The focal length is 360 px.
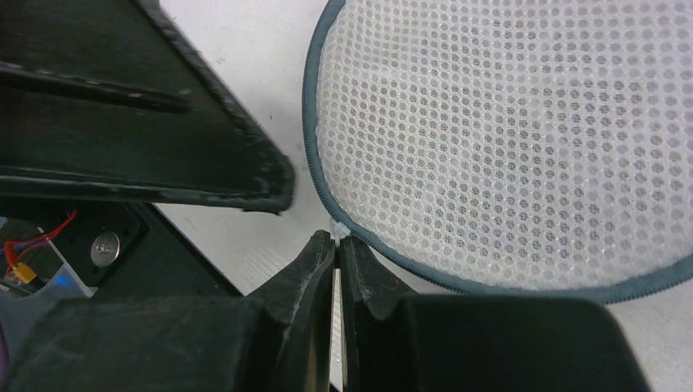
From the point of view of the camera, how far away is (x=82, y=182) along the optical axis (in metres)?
0.08

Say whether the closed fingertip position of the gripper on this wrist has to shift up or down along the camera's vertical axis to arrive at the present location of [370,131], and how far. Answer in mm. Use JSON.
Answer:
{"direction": "up", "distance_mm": 44}

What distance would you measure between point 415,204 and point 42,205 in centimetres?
33.6

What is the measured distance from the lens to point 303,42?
0.32 metres

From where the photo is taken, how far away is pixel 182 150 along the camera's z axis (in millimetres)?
86

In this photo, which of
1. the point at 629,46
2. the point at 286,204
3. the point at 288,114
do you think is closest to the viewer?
the point at 286,204

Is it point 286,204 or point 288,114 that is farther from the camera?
point 288,114

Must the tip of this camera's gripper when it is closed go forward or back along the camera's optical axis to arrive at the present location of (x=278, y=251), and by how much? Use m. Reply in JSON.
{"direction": "forward", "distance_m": 0.122}

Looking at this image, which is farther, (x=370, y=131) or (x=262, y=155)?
(x=370, y=131)

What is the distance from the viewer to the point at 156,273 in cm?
29.2

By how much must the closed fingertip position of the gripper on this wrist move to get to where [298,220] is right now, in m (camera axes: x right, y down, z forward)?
(-0.032, 0.001, 0.124)

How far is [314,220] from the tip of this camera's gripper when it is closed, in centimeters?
12.3

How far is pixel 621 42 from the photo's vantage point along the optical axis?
0.12 meters

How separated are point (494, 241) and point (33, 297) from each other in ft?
1.28

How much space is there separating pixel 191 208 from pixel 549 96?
27.2 cm

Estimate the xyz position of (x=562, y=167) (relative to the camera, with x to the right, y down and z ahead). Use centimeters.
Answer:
(7.8, -1.0, 12.6)

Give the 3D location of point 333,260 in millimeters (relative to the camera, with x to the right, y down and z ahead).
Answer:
(-3, 21, 114)

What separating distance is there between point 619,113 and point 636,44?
2.5 centimetres

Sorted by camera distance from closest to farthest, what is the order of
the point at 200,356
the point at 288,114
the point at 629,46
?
the point at 200,356, the point at 629,46, the point at 288,114

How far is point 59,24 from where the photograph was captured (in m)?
0.07

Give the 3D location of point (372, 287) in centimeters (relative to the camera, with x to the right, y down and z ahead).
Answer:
(0.7, 2.2, 8.5)

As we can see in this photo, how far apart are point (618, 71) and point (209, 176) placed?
142 millimetres

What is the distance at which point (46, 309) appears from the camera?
0.31 metres

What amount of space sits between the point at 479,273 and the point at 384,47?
0.10m

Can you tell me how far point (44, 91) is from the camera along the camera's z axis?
2.95 inches

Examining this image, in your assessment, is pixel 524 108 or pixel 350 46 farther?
pixel 350 46

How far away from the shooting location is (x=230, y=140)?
0.300 feet
